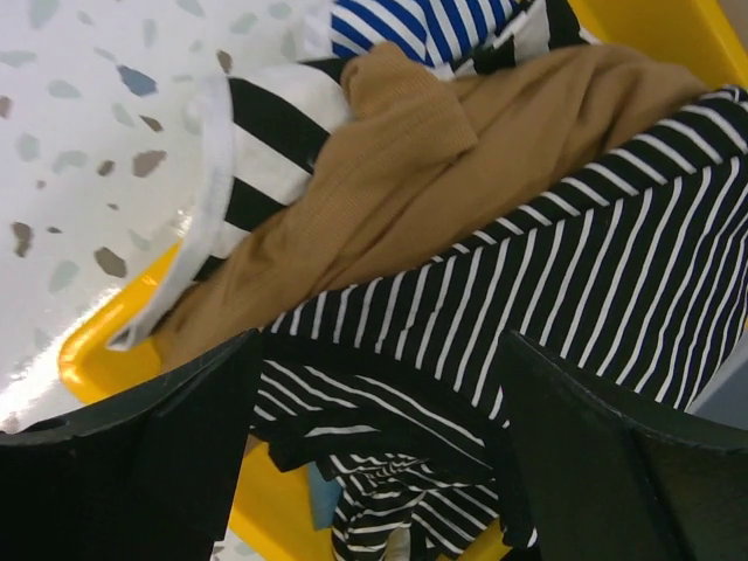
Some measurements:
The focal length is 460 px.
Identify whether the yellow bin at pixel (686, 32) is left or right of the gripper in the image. right
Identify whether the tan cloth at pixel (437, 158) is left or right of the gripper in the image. right
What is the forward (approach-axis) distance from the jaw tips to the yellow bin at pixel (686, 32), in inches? 7.2 inches
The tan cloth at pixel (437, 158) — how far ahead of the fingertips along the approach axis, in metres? 0.082 metres
